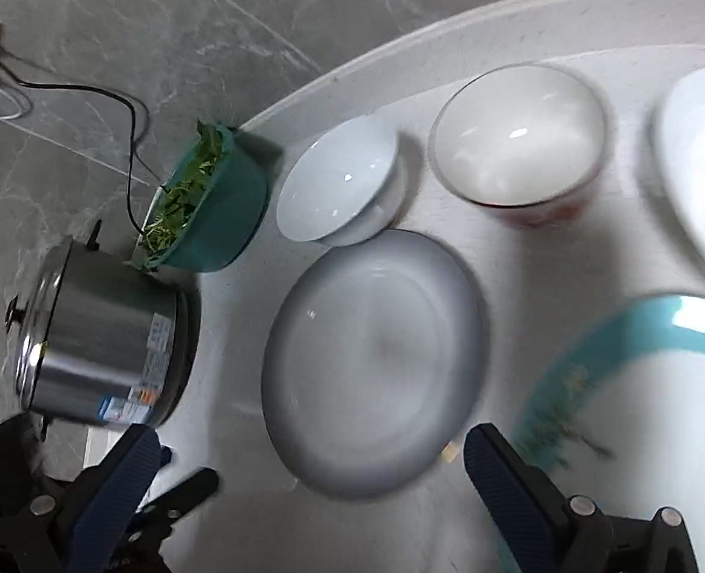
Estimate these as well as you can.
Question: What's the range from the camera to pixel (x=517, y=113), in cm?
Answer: about 22.8 cm

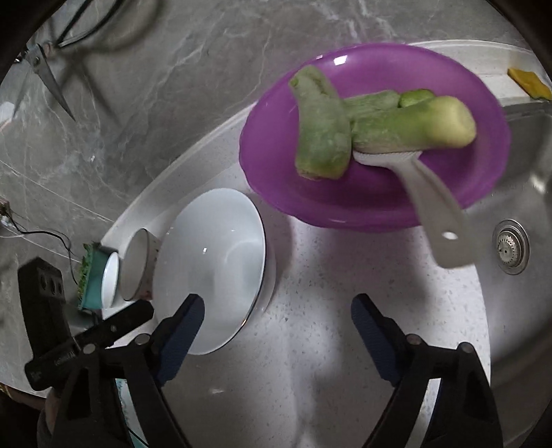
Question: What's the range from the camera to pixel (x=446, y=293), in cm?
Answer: about 12.0 cm

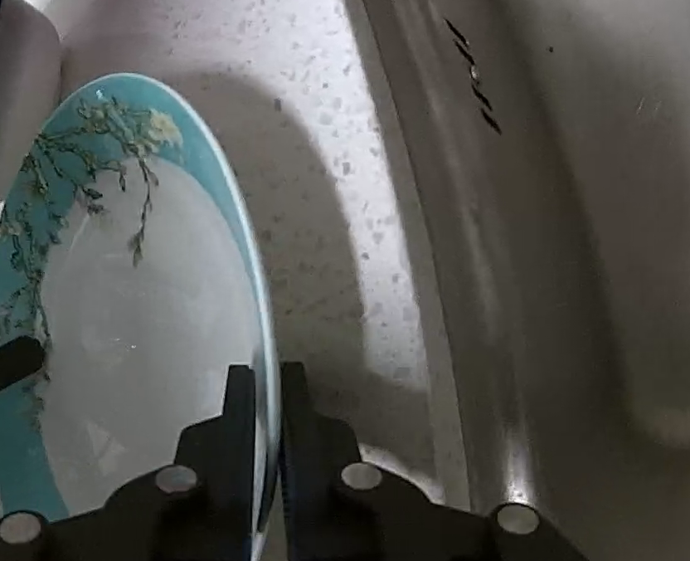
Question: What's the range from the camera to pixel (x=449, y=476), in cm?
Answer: about 10.2 cm

